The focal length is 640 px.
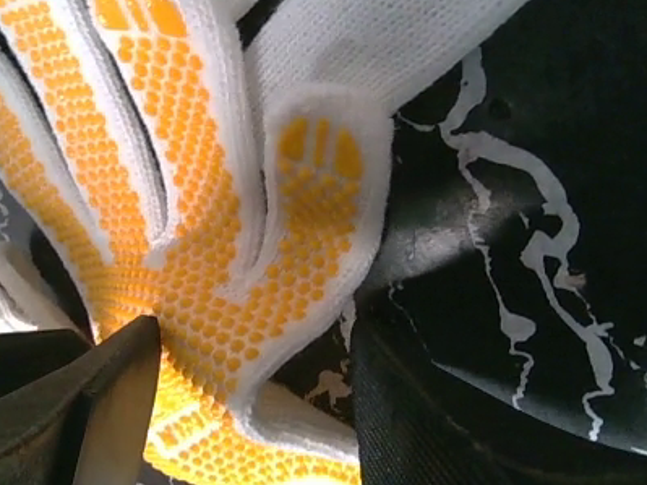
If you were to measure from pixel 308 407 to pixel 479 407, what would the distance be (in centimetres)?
7.2

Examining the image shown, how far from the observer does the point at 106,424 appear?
92 millimetres

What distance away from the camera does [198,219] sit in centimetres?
14.8

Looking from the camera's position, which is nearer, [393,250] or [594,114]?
[594,114]

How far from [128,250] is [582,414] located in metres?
0.12

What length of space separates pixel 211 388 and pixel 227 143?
5.6cm

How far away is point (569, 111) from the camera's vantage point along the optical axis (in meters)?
0.10

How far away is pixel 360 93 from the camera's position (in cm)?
11.3

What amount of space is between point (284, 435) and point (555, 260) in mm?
70

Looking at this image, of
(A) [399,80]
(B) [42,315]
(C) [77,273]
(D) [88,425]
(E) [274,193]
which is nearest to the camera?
(D) [88,425]

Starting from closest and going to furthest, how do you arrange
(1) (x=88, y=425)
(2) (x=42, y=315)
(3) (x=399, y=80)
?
(1) (x=88, y=425) < (3) (x=399, y=80) < (2) (x=42, y=315)

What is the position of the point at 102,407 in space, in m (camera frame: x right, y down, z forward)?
(-0.033, 0.025, 0.091)

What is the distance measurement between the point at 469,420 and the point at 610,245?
4.6cm

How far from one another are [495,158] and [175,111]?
0.211 ft

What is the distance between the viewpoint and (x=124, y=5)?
115 millimetres

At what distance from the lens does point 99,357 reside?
107 millimetres

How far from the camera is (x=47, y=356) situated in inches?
7.08

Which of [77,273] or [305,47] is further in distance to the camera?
[77,273]

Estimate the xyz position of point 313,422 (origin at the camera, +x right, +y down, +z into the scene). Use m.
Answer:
(-0.002, 0.042, 0.149)

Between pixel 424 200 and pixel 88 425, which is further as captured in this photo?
pixel 424 200

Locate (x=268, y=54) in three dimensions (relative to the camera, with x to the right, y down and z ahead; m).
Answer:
(-0.011, -0.036, 0.120)

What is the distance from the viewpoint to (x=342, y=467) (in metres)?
0.16

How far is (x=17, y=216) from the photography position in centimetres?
21.0
